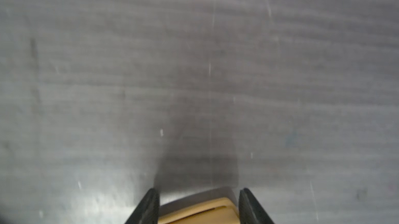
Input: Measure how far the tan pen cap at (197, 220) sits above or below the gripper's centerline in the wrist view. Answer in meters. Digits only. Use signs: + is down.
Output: +0.013
